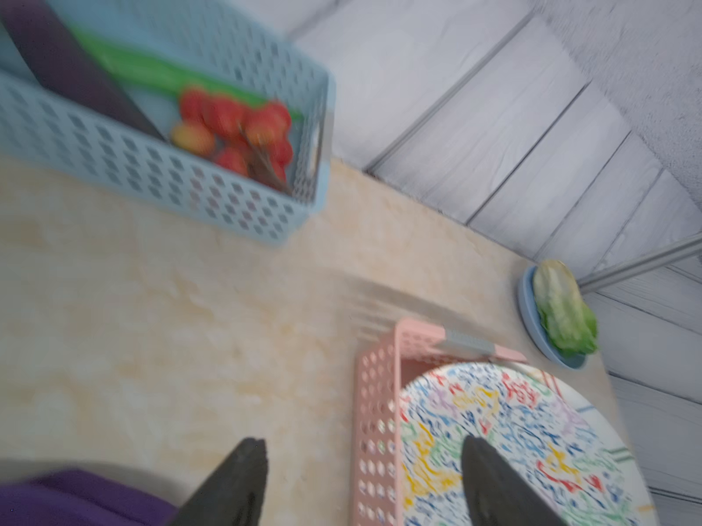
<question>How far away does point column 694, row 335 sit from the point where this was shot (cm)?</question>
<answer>57.0 cm</answer>
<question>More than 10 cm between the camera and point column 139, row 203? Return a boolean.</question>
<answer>true</answer>
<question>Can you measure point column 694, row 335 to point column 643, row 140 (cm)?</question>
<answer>40.7 cm</answer>
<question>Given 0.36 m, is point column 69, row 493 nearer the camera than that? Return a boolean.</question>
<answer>true</answer>
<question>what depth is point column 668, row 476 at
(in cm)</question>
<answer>56.8 cm</answer>
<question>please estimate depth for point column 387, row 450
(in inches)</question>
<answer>9.0 in</answer>
